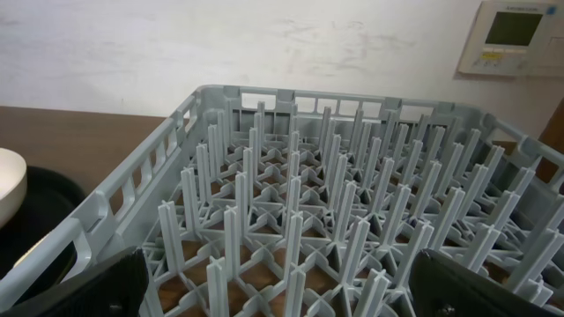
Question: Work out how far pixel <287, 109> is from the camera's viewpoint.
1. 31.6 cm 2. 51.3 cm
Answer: 2. 51.3 cm

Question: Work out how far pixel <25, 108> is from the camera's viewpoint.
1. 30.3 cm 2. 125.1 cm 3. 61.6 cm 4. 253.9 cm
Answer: 3. 61.6 cm

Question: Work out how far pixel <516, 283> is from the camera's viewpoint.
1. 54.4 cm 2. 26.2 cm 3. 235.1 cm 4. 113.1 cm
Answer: 2. 26.2 cm

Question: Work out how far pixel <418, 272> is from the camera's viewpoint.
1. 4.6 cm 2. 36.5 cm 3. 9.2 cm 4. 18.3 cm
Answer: 3. 9.2 cm

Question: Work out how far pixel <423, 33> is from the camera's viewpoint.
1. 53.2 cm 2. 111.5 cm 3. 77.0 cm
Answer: 1. 53.2 cm

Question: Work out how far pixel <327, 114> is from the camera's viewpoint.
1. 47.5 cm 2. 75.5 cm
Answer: 1. 47.5 cm

